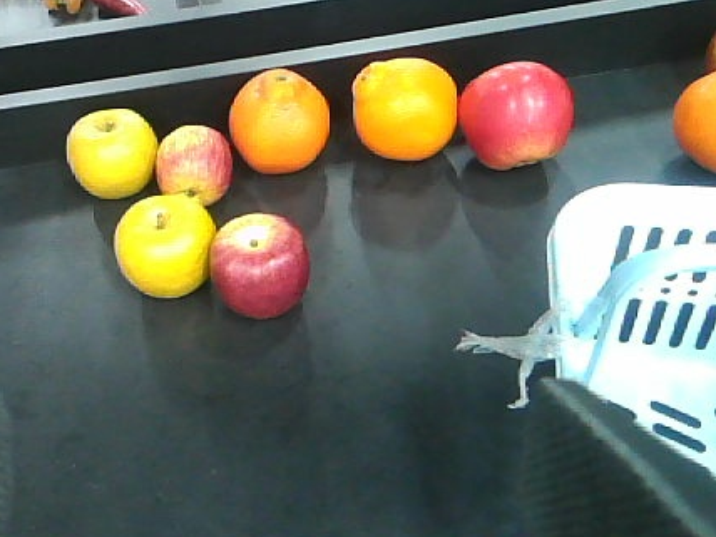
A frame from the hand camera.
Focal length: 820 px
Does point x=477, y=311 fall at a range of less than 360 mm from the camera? No
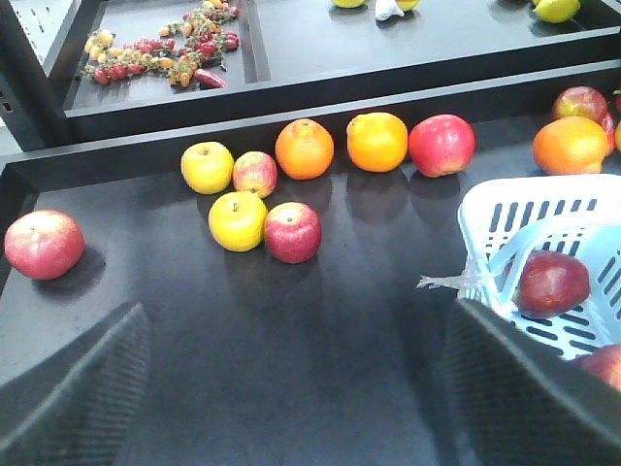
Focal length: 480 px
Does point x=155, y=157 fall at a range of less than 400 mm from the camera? No
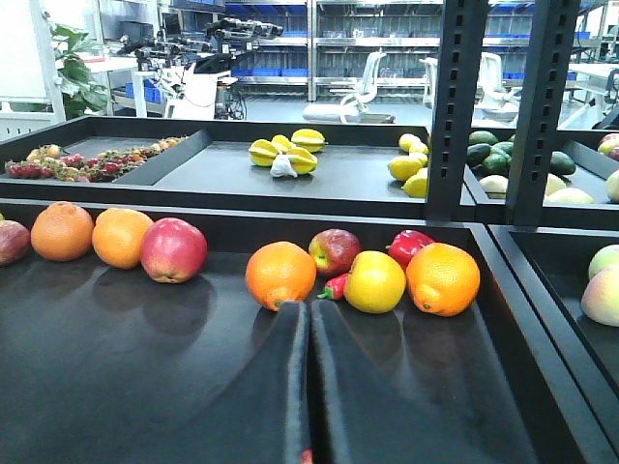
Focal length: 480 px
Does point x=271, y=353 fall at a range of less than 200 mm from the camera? Yes
